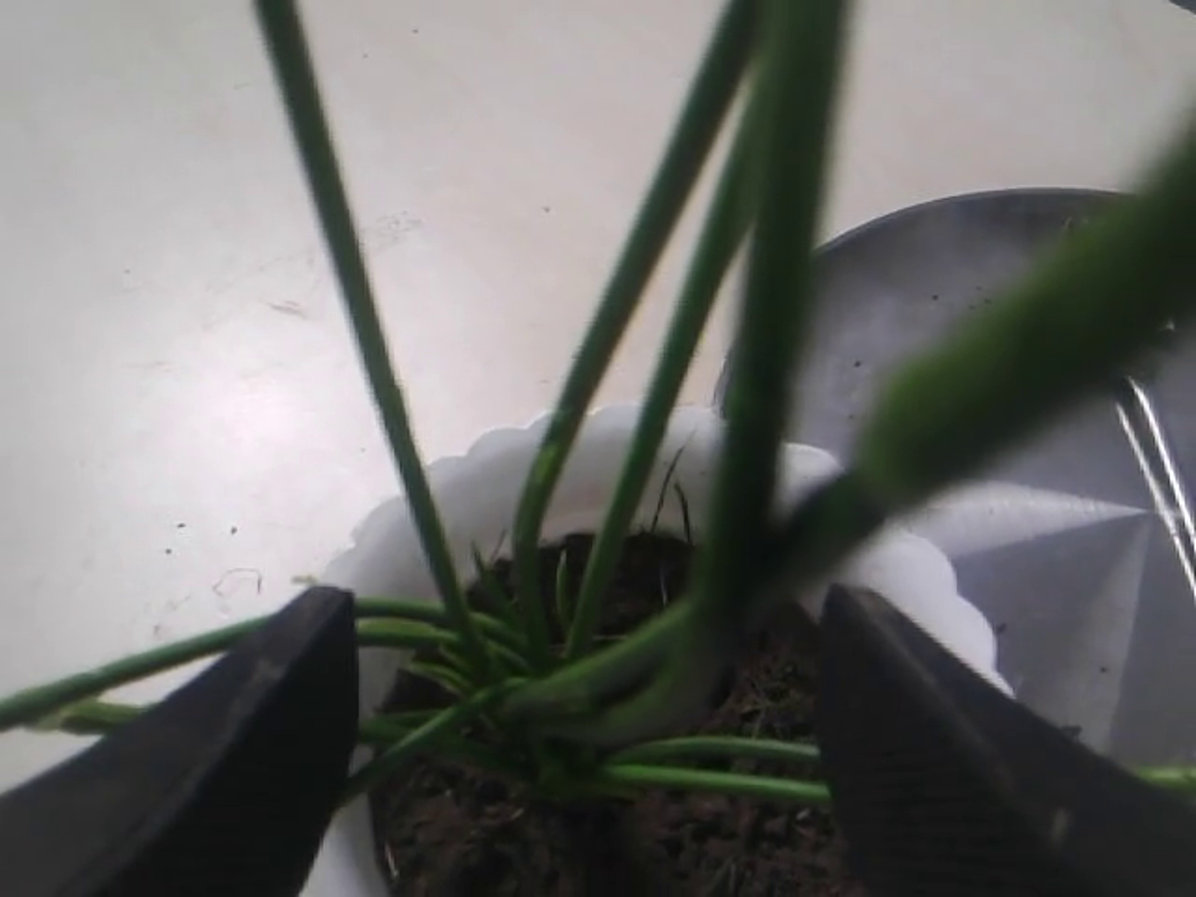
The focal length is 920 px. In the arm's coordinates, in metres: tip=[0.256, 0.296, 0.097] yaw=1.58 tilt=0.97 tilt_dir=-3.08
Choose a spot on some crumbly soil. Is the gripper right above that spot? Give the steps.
Crumbly soil: at (748, 804)
Spot straight below the gripper: (605, 766)
Error right in the picture ≈ 0.026 m
Error up in the picture ≈ -0.005 m
Picture right, in the arm's axes = (cos(yaw), sin(yaw)) = (cos(1.58), sin(1.58)) = (-0.009, 1.000)
Picture up, in the arm's axes = (-sin(yaw), cos(yaw)) = (-1.000, -0.009)
Move = error right × picture right + error up × picture up = 0.026 × (-0.009, 1.000) + (-0.005) × (-1.000, -0.009) = (0.005, 0.026) m
Goal = tip + move = (0.256, 0.296) + (0.005, 0.026) = (0.261, 0.322) m
Length of the move = √(0.005² + 0.026²) = 0.026 m
Lined up (within 0.02 m)? 0.026 ≥ 0.02, so no
